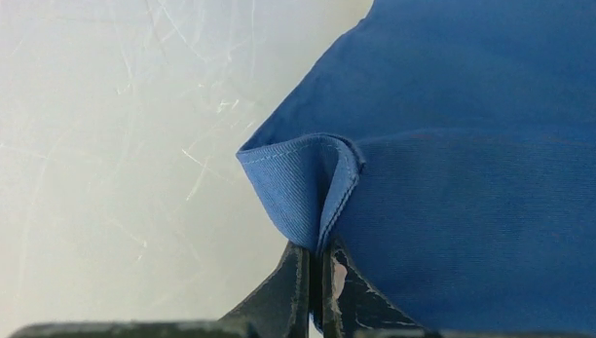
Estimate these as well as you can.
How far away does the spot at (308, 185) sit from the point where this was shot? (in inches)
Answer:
5.2 in.
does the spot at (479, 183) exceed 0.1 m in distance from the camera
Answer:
Yes.
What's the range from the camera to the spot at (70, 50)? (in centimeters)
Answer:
31.7 cm.
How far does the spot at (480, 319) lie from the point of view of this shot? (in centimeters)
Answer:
17.2 cm.
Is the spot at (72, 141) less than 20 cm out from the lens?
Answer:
No.
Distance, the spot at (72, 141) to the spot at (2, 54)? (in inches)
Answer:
2.8 in.
